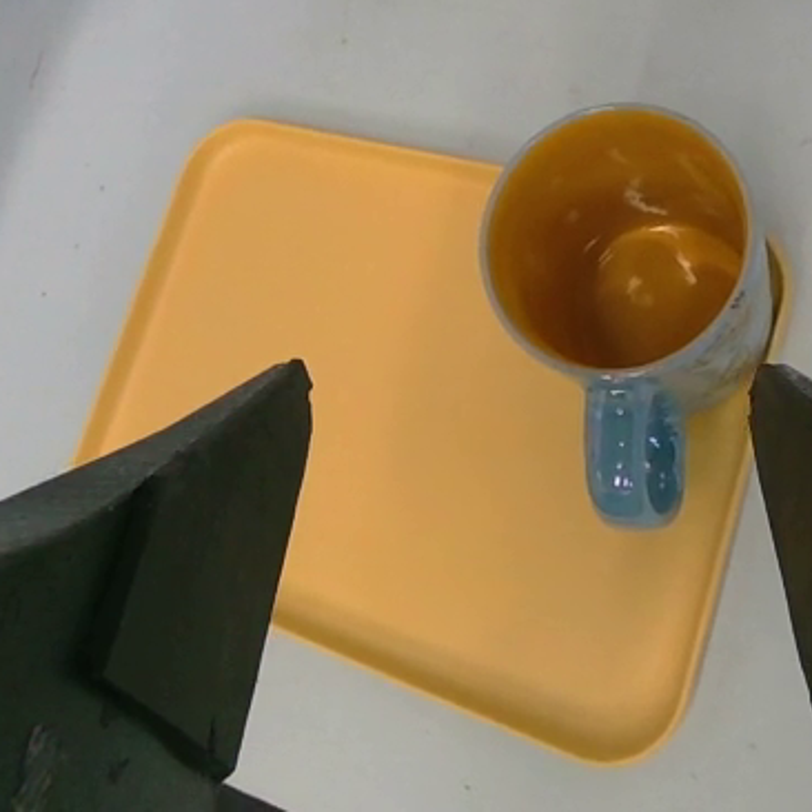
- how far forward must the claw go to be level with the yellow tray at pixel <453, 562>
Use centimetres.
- 6.0 cm.
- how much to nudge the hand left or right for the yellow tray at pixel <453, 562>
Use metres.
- From here, 0.034 m left.
